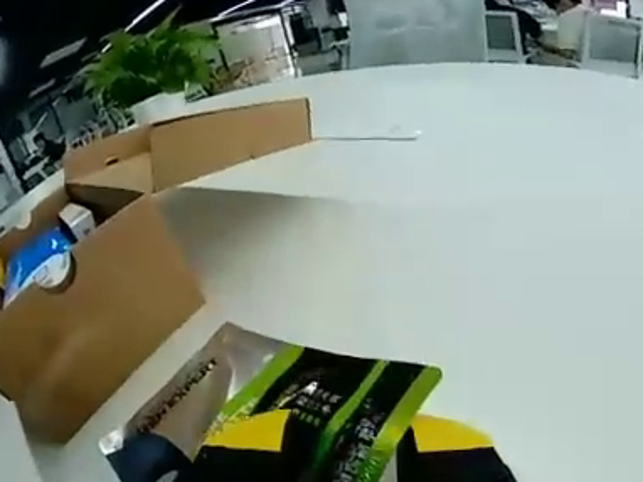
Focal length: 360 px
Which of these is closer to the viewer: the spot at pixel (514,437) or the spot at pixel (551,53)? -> The spot at pixel (514,437).
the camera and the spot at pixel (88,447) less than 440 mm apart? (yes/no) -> Yes.
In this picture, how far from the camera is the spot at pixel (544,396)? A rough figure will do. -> 147 mm.
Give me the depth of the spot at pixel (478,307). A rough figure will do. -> 209 mm.
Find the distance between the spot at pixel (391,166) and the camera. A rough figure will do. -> 407 mm.
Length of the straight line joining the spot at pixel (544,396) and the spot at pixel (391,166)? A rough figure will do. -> 313 mm.
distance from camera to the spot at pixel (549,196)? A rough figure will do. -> 284 mm.
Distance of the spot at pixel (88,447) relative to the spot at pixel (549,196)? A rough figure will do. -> 438 mm.
